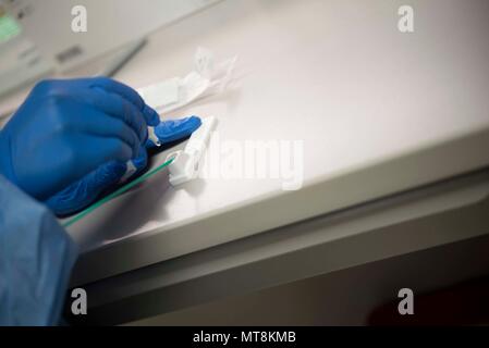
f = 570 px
- How far does the white rapid test cassette at (191, 154) sit from point (332, 109)? Answer in mm. Answer in JSON.
- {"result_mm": 121}
- How far apart, point to point, are point (170, 202) and point (194, 270)? Answer in mm. Answer in JSON.
- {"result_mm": 57}
- Please tell me the depth of the white rapid test cassette as seen from the camera. Answer in mm. Answer in JSON.
- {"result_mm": 466}
- how far away is point (194, 270) from the camera in this shot
Answer in mm. Answer in JSON.
- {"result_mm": 451}
- distance camera point (332, 109)
Answer in mm. Answer in JSON.
- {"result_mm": 441}
- Tell me how far into the scene point (436, 200) sits, measured from the camera. Answer in mm. Answer in JSON.
- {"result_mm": 406}
